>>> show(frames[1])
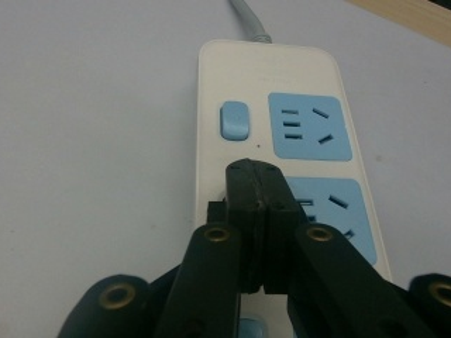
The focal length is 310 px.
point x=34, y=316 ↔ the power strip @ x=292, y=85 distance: 14.2 cm.
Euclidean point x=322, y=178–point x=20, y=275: 12.4 cm.
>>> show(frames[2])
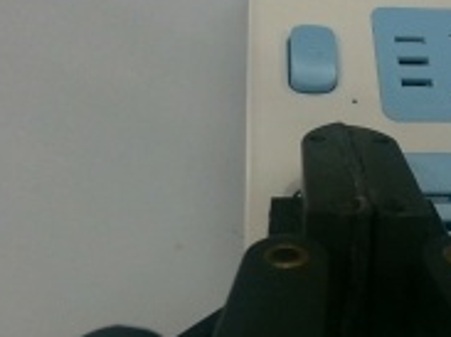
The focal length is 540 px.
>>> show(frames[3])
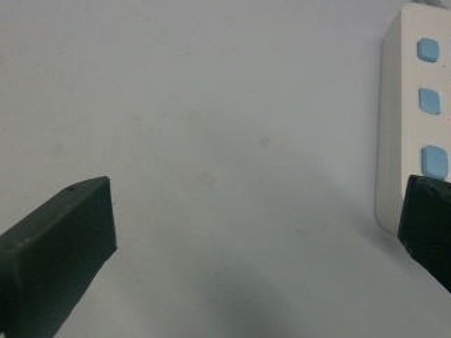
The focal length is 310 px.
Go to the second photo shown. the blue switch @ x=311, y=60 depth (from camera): 12.4 cm.
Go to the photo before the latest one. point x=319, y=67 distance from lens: 12.3 cm.
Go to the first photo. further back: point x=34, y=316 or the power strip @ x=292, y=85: The power strip @ x=292, y=85.
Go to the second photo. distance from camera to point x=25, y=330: 13.3 cm.
